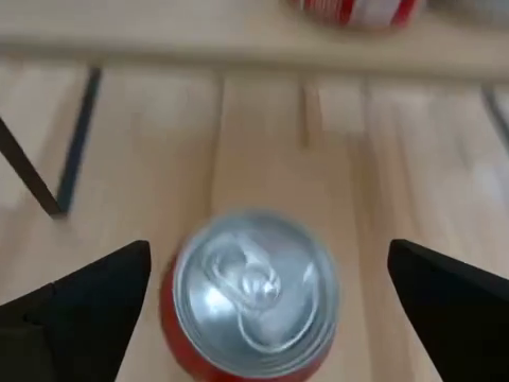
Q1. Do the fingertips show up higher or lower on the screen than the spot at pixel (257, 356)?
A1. higher

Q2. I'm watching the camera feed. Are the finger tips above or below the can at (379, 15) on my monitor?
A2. below

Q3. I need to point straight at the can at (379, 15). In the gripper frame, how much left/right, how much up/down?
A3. 4.4 cm to the right and 7.4 cm up

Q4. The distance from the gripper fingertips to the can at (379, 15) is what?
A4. 10.4 cm

